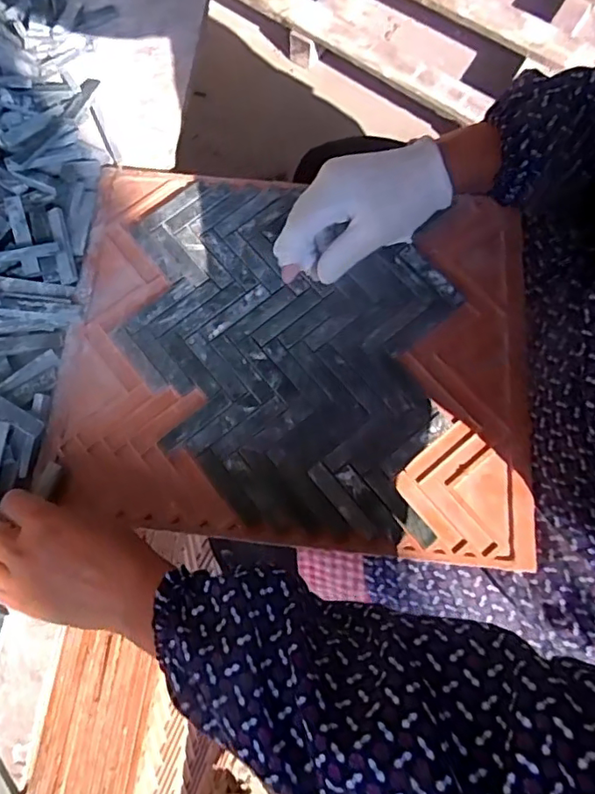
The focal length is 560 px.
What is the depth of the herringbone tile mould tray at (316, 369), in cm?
43.7
